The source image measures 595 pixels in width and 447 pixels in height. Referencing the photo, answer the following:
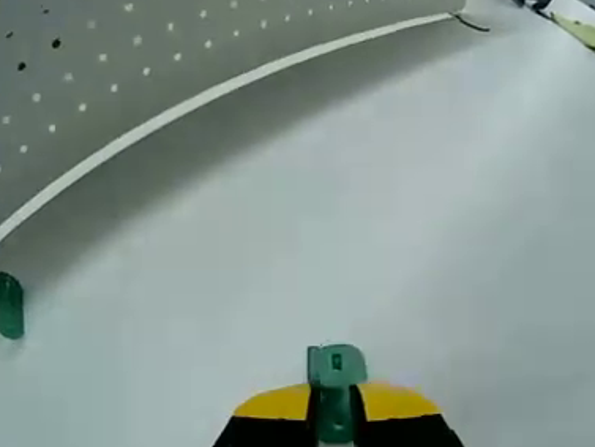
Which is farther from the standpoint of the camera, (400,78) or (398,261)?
(400,78)

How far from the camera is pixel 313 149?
22.0 cm

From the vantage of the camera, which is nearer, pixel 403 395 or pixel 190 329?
pixel 403 395

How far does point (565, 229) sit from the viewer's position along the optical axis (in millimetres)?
177

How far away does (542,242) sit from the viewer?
17.2 cm

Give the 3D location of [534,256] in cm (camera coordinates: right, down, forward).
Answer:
(14.5, 2.0, 16.7)

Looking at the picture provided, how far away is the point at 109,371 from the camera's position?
0.138 m

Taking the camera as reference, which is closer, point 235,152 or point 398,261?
point 398,261

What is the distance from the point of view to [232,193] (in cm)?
19.9

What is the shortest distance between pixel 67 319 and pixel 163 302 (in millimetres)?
65

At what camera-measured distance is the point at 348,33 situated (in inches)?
12.02

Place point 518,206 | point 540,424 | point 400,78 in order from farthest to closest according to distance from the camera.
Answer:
point 400,78 > point 518,206 > point 540,424

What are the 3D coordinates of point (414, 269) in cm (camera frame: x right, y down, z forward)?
(6.1, 2.4, 16.7)

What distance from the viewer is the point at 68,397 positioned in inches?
5.03

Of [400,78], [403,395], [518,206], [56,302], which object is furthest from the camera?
[400,78]

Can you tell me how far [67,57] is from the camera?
0.503 ft

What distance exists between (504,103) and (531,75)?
0.117 meters

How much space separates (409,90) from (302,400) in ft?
0.853

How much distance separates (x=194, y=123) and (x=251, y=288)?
143mm

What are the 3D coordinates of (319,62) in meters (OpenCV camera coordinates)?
(0.018, -0.152, 0.289)

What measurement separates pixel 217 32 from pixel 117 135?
107 mm

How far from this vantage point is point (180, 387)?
0.136 meters

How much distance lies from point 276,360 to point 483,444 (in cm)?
10.7
